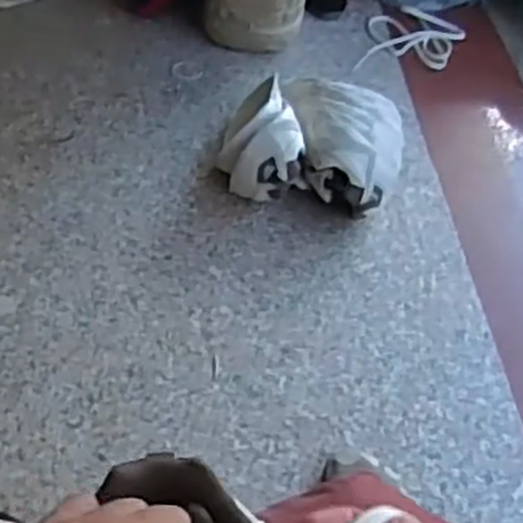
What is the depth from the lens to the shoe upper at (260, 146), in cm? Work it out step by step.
Edges: (267, 78), (267, 201)
Physical span across the line of sight: about 18.4 cm
Span in pixels = 201 - 78 = 123 px
Focal length: about 830 px
Depth = focal length * physical span / span in pixels = 830 * 18.4 / 123 = 124.2 cm
